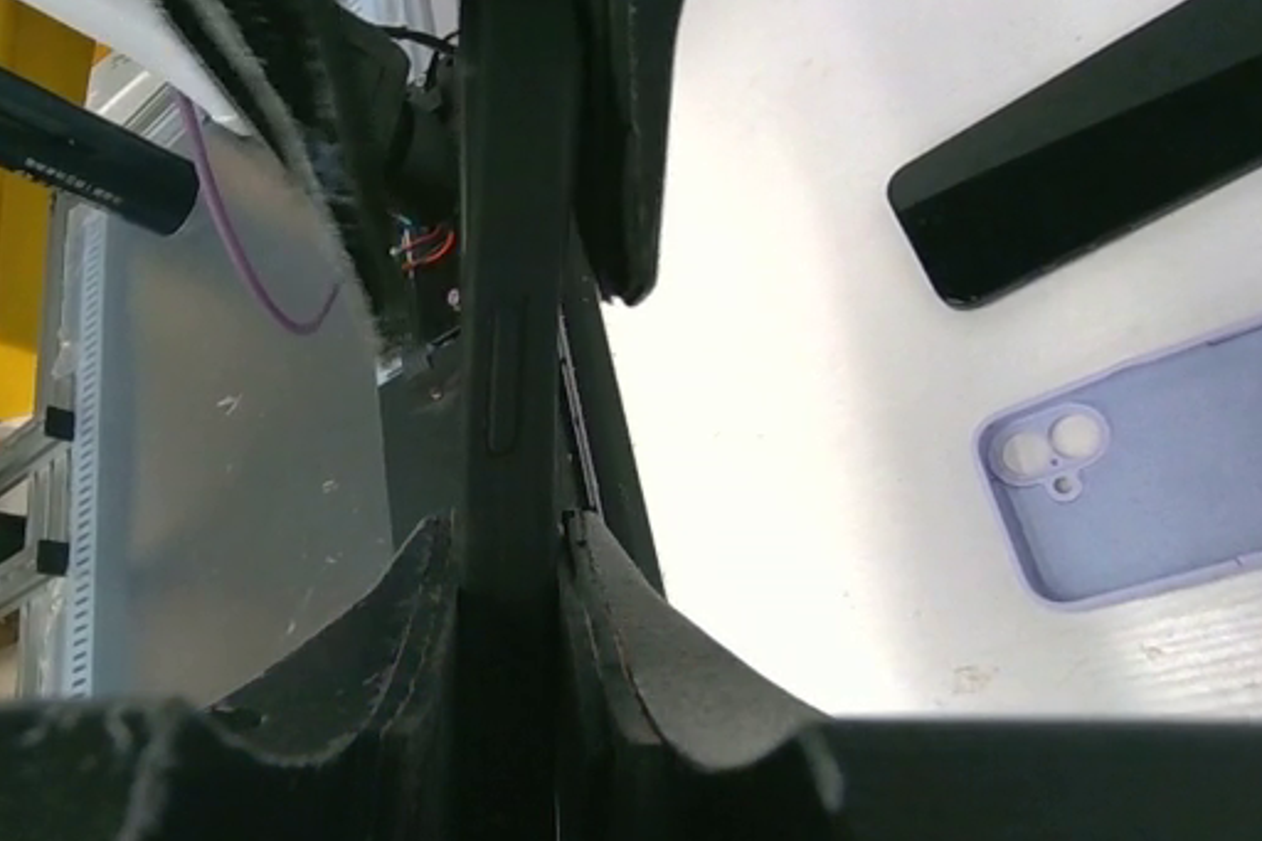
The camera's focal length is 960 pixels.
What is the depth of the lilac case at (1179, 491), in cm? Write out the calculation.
Actual span ≈ 7.7 cm
Edges: (1136, 360), (1208, 577)
Span in the image = √((1208 - 1136)² + (577 - 360)²) = 229 px
Distance from the camera = focal length × actual span / span in the image = 960 × 7.7 / 229 = 32.3 cm
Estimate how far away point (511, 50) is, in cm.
11.9
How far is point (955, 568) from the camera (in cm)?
35.5
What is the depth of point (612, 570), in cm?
11.2
